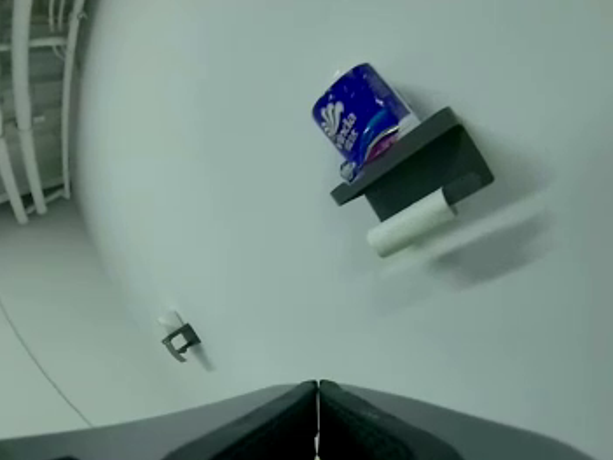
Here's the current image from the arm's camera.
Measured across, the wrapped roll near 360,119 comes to 0.091 meters.
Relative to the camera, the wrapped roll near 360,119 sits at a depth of 0.268 meters.
